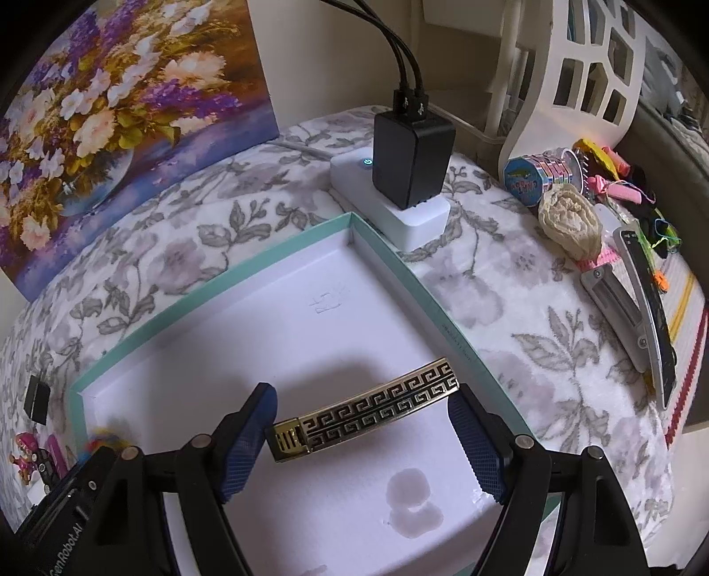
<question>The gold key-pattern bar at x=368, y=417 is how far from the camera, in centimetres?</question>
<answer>9.6</answer>
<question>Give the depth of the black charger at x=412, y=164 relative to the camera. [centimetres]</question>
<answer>14.8</answer>
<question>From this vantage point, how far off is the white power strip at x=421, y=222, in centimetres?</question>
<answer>18.5</answer>
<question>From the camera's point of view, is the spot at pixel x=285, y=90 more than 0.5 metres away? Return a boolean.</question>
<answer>false</answer>
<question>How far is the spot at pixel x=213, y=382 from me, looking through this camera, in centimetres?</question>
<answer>16.0</answer>
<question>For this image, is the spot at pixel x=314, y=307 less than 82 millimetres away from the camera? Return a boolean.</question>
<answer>false</answer>
